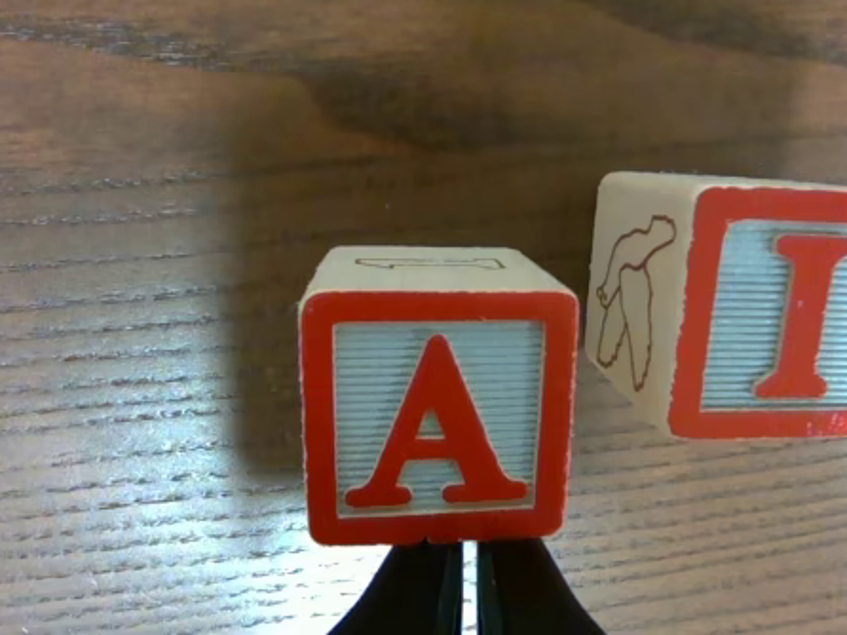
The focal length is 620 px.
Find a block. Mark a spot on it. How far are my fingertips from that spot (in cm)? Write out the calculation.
Where the fingertips would meet: pixel (460, 511), depth ≈ 9.5 cm
Block: pixel (758, 272), depth ≈ 7.0 cm
Ahead = object depth - fingertip depth = 7.0 - 9.5 = -2.5 cm
Right of the fingertips ≈ 3.4 cm
Down from the fingertips ≈ -3.6 cm
Total distance = sqrt(ahead^2 + right^2 + down^2) = sqrt((-2.5)^2 + 3.4^2 + (-3.6)^2) = 5.5 cm
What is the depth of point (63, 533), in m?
0.097
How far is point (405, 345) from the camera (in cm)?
6.7
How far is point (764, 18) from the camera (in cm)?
9.4
